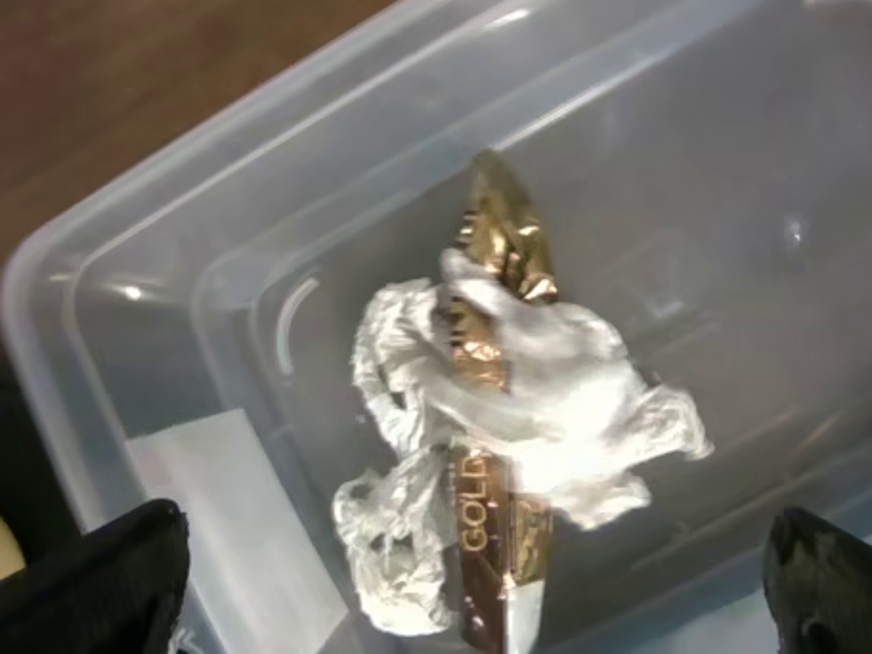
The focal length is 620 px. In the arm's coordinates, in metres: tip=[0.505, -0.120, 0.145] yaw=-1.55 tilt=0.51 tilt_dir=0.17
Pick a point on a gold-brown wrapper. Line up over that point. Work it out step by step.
Gold-brown wrapper: at (505, 528)
Going straight down, the gripper lands at: (500, 439)
Offset right in the picture ≈ 0.001 m
Offset up in the picture ≈ -0.030 m
Picture right, in the arm's axes = (cos(yaw), sin(yaw)) = (cos(-1.55), sin(-1.55)) = (0.021, -1.000)
Picture up, in the arm's axes = (-sin(yaw), cos(yaw)) = (1.000, 0.021)
Move = offset right × picture right + offset up × picture up = 0.001 × (0.021, -1.000) + (-0.030) × (1.000, 0.021) = (-0.030, -0.002) m
Goal = tip + move = (0.505, -0.120) + (-0.030, -0.002) = (0.475, -0.122) m
Length of the move = √((-0.030)² + (-0.002)²) = 0.030 m
Lined up before the move (within 0.02 m)? 0.030 ≥ 0.02, so no
